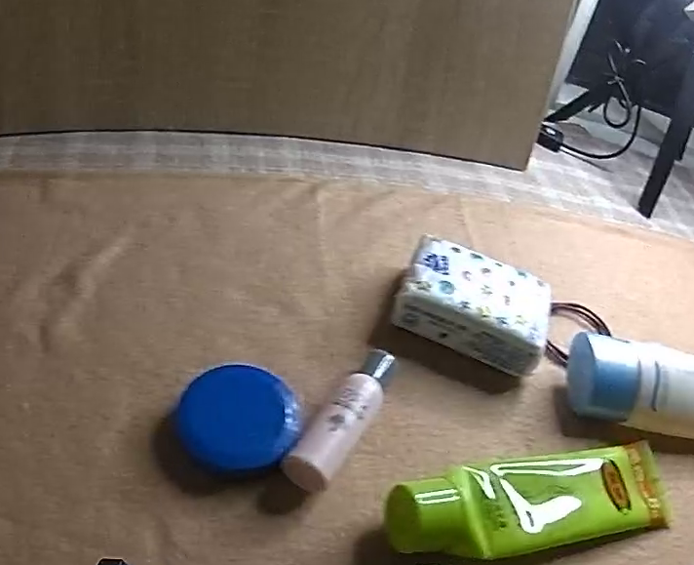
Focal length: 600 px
Locate the patterned tissue pack and estimate the distance from the camera (inches). (Use 'skip' if it's out of view.)
Answer:
(472, 302), 12 inches
How much distance lies between the blue cap at pixel (602, 377) and pixel (456, 454), point to point? Use inches. A rough figure will do. Tell me briefly. (Use 'skip' if it's out of view.)
Answer:
4 inches
What is the direct line distance between the green tube at pixel (525, 501) and pixel (160, 412)? Use inches. A rough figure will do. Answer in a sentence. (Use 'skip' if it's out of view.)
Answer:
It comes to 6 inches.
Point to a small pink bottle. (Use 'skip' if it's out of view.)
Answer:
(339, 419)
What's the depth of pixel (293, 464) in this frame? Use inches. A rough figure will do. Answer in a sentence.
Answer:
It's about 9 inches away.
